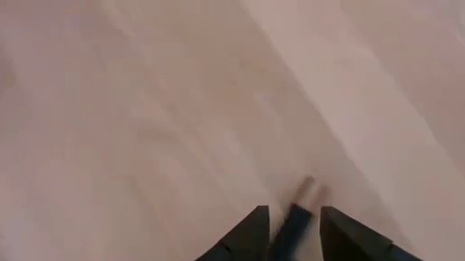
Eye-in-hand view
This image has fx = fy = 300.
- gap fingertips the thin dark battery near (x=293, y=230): 4 centimetres.
